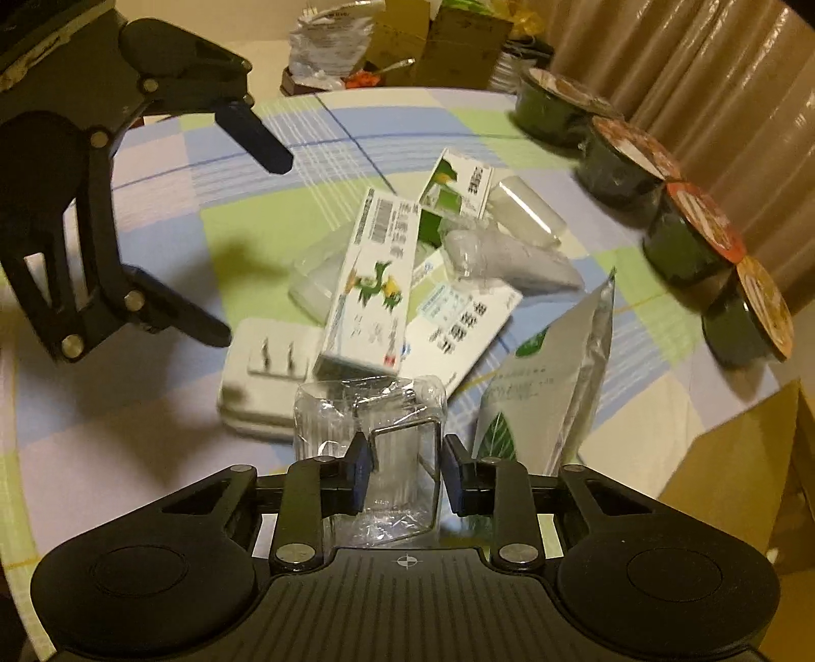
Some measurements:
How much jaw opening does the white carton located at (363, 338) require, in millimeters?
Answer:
37 mm
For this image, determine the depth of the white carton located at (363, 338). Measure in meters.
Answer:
Maybe 0.175 m.
